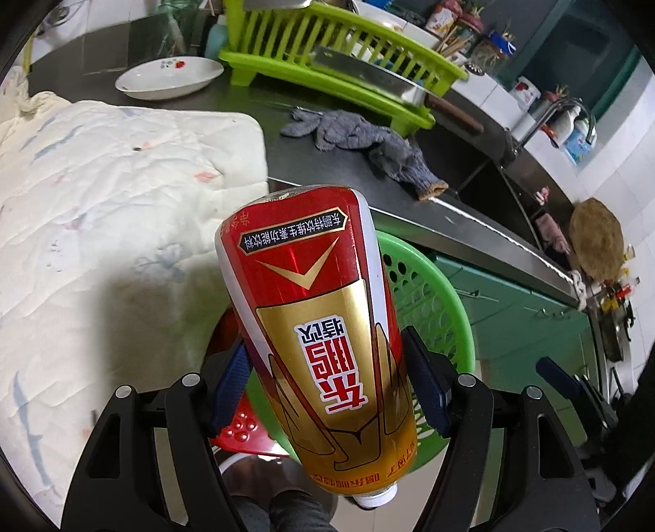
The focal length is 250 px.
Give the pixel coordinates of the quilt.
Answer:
(107, 196)

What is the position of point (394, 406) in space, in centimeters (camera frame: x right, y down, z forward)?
(2.6, 5.7, 8.8)

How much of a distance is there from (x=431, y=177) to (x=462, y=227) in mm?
90

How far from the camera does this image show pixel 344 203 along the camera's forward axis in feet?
0.291

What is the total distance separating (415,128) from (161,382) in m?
0.515

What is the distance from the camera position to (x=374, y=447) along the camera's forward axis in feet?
0.273

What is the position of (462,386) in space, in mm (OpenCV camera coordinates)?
(43, 39, 66)

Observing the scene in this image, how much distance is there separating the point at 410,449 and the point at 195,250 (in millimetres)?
219

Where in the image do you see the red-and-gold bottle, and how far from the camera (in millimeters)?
(315, 323), 82 millimeters

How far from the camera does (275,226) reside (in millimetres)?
84

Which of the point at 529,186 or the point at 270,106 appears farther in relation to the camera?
the point at 529,186

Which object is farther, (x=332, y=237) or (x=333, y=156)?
(x=333, y=156)

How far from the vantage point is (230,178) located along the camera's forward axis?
0.214 meters

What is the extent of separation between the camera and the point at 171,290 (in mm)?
175

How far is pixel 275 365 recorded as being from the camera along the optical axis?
0.085 metres

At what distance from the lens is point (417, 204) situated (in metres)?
0.313

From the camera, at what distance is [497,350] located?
866mm

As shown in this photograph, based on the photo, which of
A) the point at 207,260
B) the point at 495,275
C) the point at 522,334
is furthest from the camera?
the point at 522,334

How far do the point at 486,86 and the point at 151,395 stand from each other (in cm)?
89.1
